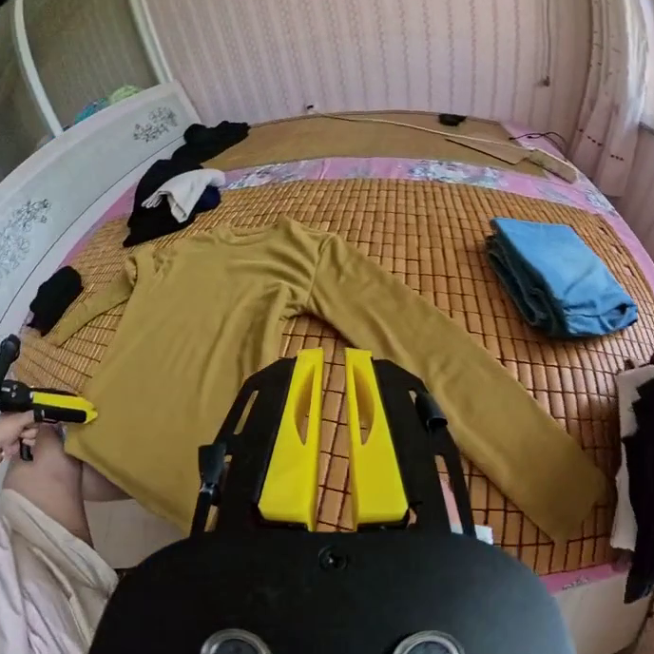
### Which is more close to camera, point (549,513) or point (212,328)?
point (549,513)

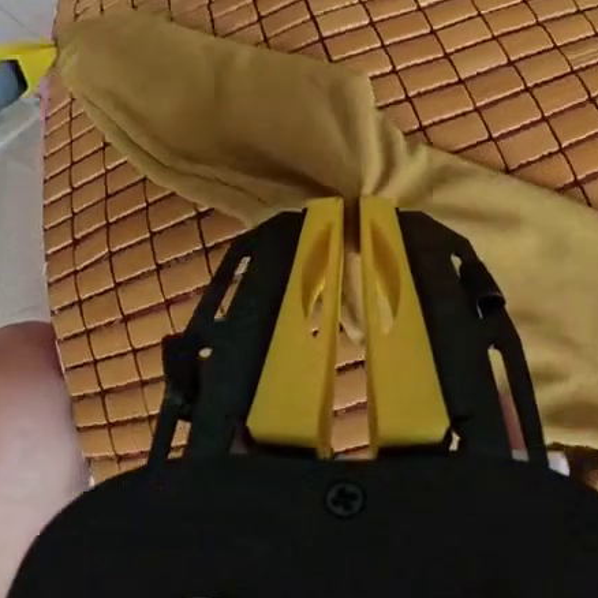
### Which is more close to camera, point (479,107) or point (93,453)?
point (479,107)

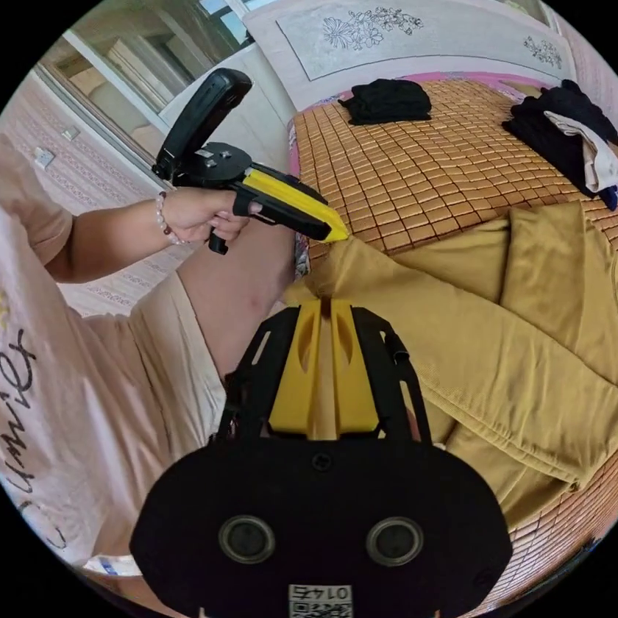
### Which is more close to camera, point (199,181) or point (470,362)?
point (199,181)

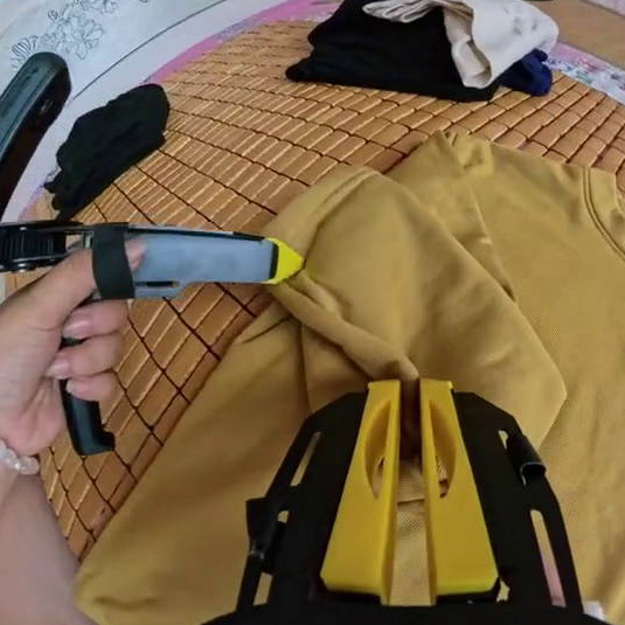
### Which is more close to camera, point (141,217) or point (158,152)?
point (141,217)

